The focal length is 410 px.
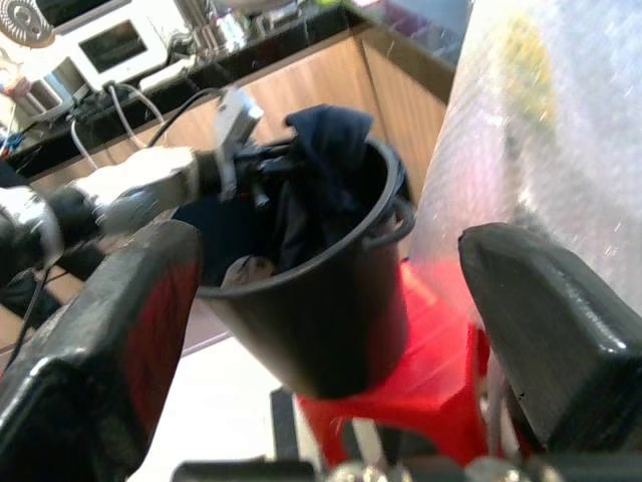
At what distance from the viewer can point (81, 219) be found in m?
0.334

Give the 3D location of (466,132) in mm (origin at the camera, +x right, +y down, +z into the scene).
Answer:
(118, -82, 324)

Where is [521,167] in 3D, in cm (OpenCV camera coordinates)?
(14.1, -4.7, 28.4)

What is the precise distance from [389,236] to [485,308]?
0.266m

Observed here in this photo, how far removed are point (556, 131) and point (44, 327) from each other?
0.868 ft

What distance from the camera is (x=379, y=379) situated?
1.664ft

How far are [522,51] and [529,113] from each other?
0.127 ft

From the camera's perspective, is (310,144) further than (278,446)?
No

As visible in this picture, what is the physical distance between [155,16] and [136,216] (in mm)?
996

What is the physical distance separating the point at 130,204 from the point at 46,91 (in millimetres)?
1053

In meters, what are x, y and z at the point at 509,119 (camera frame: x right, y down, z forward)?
(0.129, -0.078, 0.275)

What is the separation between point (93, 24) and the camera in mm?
1065

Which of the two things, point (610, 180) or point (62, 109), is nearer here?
point (610, 180)

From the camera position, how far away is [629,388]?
57 mm

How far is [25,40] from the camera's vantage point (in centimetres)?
107.4

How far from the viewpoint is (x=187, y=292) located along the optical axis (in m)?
0.088

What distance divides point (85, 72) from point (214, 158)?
979mm

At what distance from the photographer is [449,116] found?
1.129 ft

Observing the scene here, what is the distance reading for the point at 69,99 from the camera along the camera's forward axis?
1.165 meters

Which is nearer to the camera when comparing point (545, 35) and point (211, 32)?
point (545, 35)

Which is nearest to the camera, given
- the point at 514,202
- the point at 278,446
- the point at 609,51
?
the point at 609,51

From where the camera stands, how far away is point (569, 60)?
20.0 cm

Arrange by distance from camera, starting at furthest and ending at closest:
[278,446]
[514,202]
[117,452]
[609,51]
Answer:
[278,446] > [514,202] > [609,51] > [117,452]
